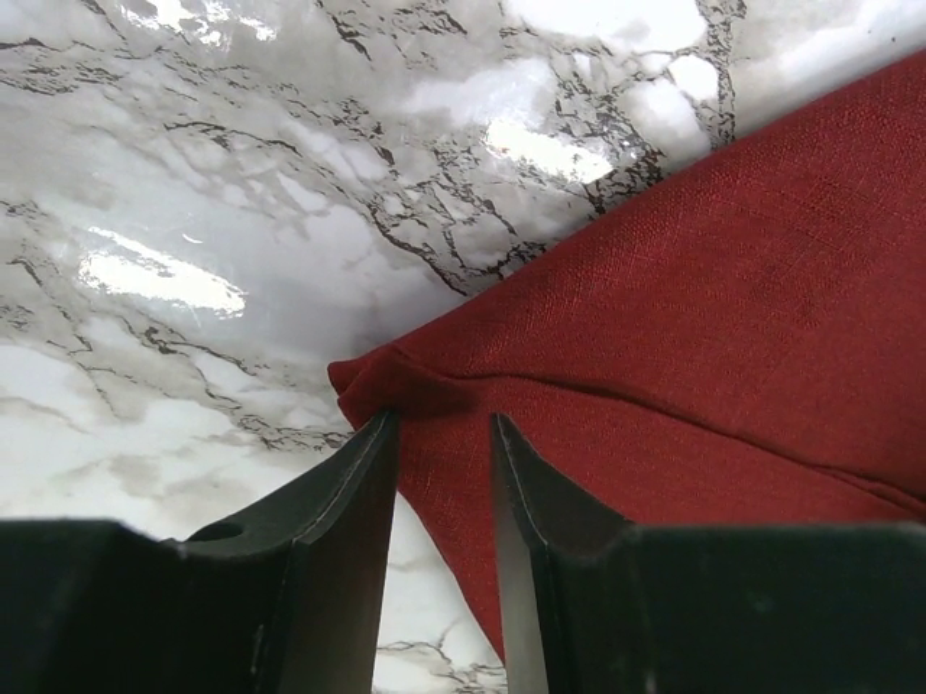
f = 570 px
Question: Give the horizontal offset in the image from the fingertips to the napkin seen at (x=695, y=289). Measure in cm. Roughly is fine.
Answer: right: 8 centimeters

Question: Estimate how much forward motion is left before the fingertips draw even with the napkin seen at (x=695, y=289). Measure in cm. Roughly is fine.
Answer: roughly 5 centimeters

